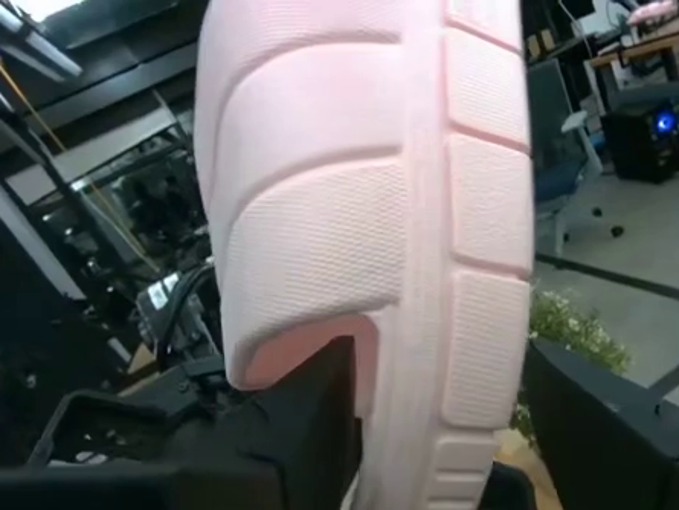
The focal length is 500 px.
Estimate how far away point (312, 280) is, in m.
0.087
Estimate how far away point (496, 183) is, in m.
0.089
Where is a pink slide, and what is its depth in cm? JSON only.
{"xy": [362, 130], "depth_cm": 8.8}
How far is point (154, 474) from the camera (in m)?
0.036
